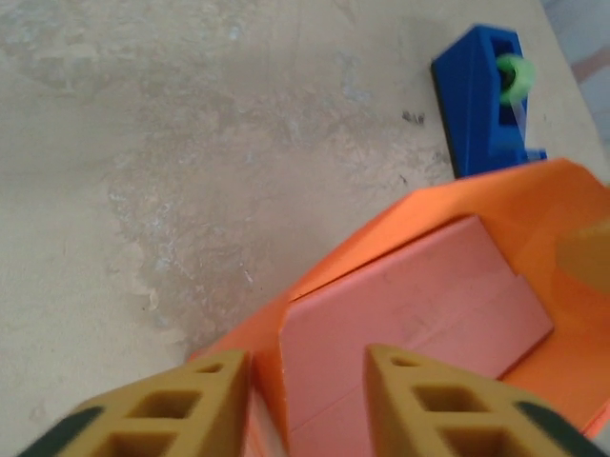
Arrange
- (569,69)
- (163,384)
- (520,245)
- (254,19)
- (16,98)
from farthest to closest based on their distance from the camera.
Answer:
(569,69) → (254,19) → (16,98) → (520,245) → (163,384)

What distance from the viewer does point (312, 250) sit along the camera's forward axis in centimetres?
31.2

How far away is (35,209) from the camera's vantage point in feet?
0.80

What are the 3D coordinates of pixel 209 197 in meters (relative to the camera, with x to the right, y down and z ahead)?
(-0.072, -0.022, 0.289)

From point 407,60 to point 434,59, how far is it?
3.2cm

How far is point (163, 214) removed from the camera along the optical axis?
274mm

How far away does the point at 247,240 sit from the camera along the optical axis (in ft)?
0.96

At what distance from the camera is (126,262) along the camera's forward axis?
0.26m

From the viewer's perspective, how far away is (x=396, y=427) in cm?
6.0

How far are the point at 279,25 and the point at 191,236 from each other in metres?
0.22

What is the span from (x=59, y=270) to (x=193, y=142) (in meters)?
0.13

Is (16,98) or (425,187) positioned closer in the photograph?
(16,98)

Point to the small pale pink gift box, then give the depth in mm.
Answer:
(410,305), 153 mm

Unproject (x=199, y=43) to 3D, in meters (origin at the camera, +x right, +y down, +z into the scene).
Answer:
(-0.087, -0.156, 0.315)

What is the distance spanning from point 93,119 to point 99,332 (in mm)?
152

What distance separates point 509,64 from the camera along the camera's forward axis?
1.164 feet

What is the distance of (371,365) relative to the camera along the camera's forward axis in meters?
0.08

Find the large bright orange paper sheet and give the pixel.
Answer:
(534, 204)

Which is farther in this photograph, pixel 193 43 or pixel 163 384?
pixel 193 43
